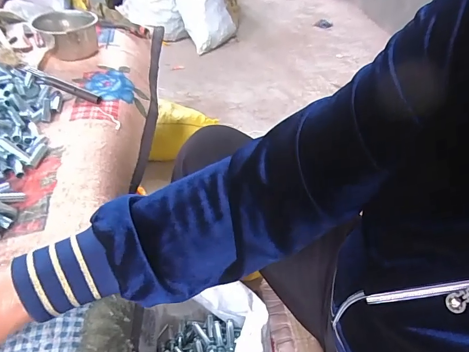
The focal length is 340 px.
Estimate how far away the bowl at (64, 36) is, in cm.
70.8
